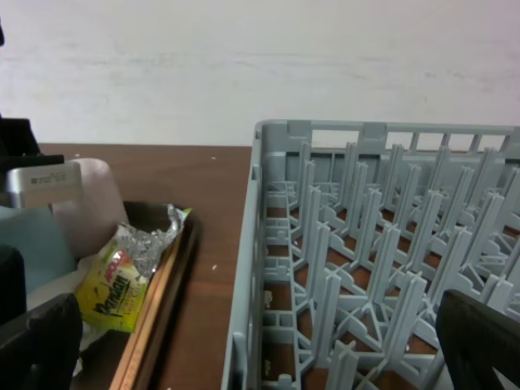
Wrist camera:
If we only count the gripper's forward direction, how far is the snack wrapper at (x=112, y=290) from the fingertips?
~0.16 metres.
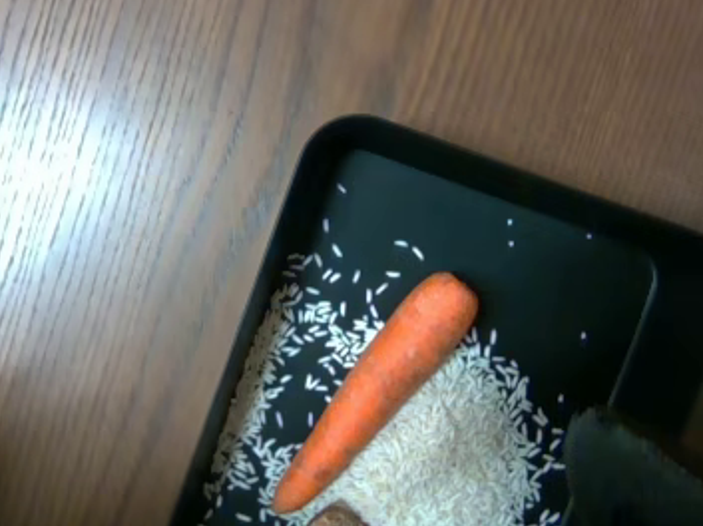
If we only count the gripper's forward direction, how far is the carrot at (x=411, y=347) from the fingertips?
~0.16 metres.
